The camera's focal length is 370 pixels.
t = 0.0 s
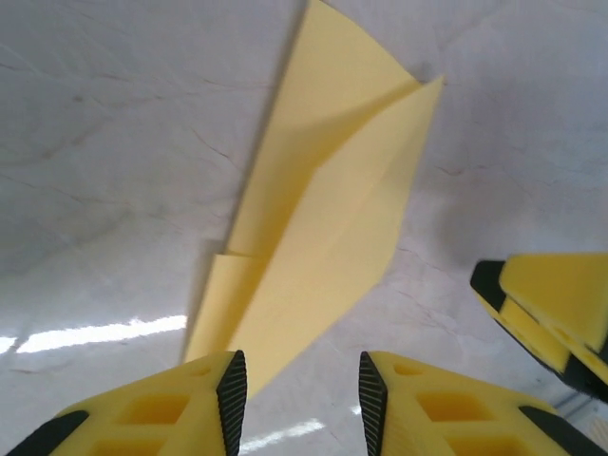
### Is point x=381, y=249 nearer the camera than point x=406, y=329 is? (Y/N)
Y

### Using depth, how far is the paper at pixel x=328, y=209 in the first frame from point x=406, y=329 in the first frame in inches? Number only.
4.2

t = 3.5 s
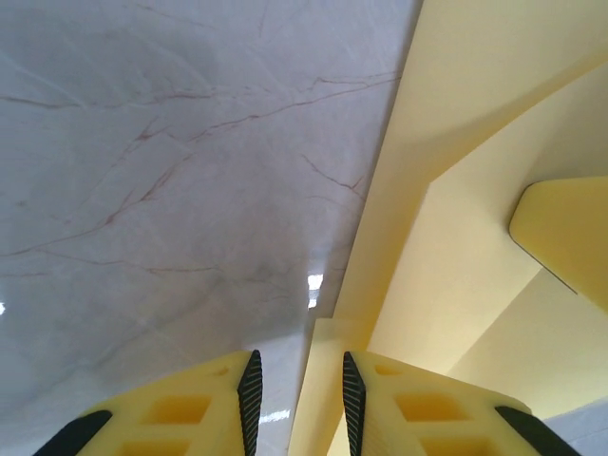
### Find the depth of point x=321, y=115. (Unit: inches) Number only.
3.4

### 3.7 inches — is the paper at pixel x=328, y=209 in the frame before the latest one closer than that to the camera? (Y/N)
N

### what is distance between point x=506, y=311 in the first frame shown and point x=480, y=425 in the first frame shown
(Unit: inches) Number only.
5.8

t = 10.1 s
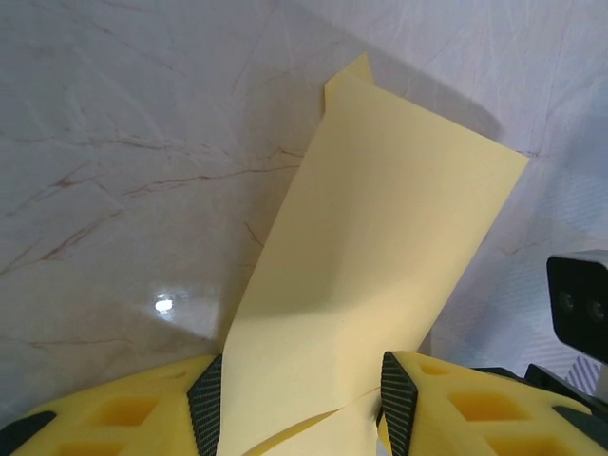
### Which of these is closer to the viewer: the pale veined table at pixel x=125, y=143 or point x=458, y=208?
pale veined table at pixel x=125, y=143

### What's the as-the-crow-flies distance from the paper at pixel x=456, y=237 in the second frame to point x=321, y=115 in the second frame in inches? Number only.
2.2

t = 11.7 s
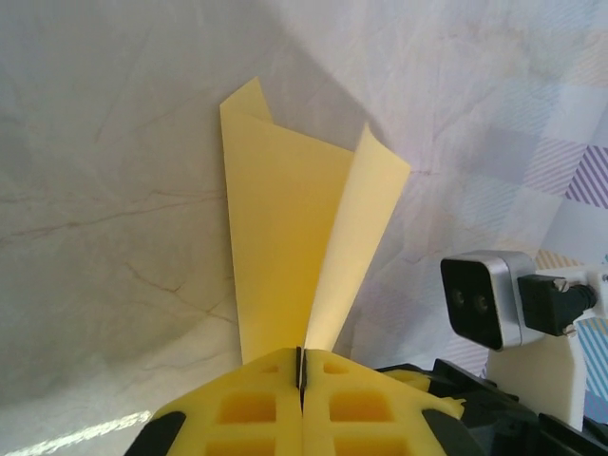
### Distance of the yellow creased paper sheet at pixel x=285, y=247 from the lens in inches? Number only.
4.5

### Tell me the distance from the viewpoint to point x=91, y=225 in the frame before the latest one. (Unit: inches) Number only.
2.4

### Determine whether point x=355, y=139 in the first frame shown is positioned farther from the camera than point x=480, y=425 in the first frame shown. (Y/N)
Y

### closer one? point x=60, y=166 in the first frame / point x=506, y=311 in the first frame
point x=60, y=166 in the first frame

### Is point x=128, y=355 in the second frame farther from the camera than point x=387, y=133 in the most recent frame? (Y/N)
N

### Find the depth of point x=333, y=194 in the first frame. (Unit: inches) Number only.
6.7

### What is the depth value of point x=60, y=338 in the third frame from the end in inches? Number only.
3.1

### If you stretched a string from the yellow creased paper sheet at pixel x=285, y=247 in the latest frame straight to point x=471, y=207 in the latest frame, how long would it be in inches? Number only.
6.8

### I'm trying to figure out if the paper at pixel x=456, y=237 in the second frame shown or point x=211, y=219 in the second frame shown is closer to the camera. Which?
point x=211, y=219 in the second frame shown

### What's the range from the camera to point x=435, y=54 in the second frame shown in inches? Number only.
3.6

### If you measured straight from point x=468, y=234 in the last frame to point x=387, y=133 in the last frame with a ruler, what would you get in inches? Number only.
6.0

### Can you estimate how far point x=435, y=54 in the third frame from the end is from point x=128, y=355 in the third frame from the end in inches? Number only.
4.1

